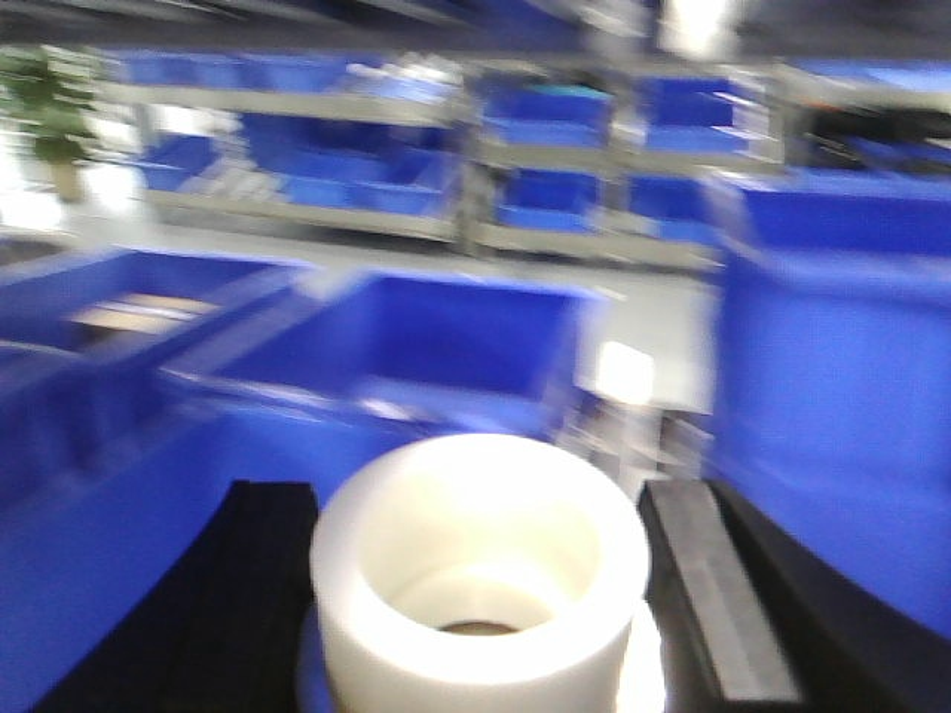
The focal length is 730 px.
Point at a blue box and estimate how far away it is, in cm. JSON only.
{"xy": [834, 415], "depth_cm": 49.9}
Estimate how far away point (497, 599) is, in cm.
11.9
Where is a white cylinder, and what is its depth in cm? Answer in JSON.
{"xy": [461, 534], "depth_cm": 11.9}
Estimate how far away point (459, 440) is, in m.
0.12
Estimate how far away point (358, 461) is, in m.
0.58
